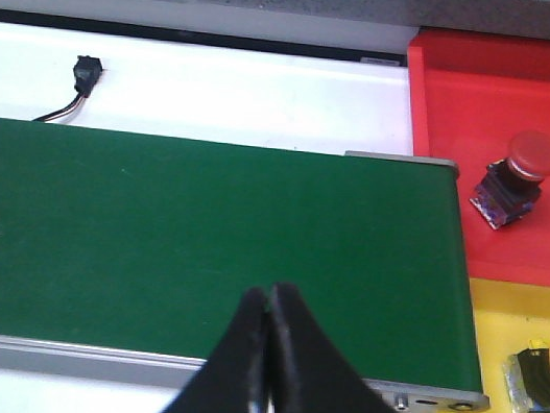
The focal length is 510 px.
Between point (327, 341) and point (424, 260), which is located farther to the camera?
point (424, 260)

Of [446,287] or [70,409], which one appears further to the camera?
[70,409]

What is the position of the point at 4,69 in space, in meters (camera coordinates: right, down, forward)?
(-0.248, -0.126, 0.467)

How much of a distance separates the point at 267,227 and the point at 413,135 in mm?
165

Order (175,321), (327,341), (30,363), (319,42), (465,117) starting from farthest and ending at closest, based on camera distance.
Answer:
1. (319,42)
2. (465,117)
3. (30,363)
4. (175,321)
5. (327,341)

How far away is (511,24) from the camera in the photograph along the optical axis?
42.9cm

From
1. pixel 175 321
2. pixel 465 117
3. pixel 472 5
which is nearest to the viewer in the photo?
pixel 175 321

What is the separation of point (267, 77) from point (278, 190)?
185 millimetres

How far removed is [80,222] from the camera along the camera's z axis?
1.026 feet

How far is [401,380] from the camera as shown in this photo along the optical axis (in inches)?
10.63

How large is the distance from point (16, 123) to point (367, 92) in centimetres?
29.5

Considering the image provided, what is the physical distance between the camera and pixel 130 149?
13.46 inches

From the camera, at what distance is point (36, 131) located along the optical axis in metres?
0.347

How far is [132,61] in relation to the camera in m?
0.481

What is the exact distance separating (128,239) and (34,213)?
0.203 ft

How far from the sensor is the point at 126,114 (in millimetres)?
445

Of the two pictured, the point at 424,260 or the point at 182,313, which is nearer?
the point at 182,313

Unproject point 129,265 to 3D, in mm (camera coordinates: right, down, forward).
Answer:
(-84, 34, 299)

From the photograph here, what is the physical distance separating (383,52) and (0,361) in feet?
1.329

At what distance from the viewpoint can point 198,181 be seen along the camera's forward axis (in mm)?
330

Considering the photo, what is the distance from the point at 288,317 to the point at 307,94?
39.2cm

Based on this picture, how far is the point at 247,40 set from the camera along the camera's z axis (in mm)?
502

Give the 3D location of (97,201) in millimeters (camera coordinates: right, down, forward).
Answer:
(-111, -3, 321)
